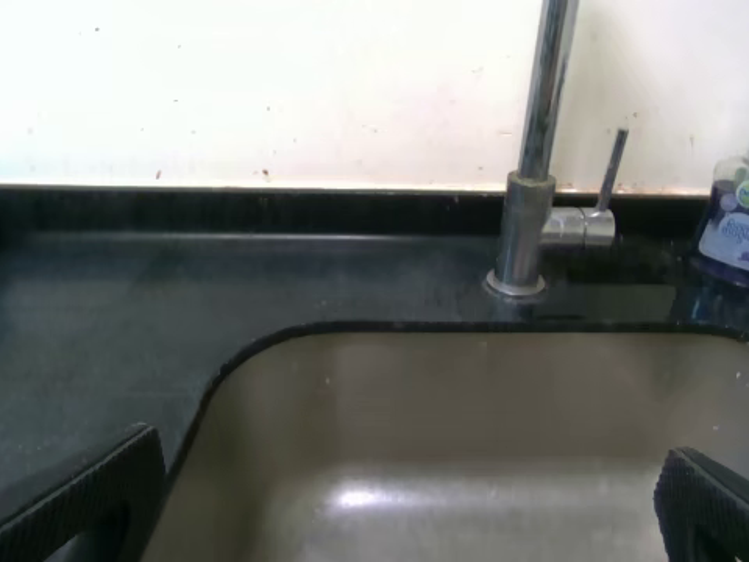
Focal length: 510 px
left or right to line up w/ the faucet?
A. left
B. right
Answer:
B.
What distance lies between the steel sink basin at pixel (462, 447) and the tips of the gripper?
A. 0.377m
B. 0.795m
C. 1.676m
Answer:
A.
What is the forward (approach-axis) distance from the jaw tips to the faucet?
A. 0.299m
B. 0.540m
Answer:
A.
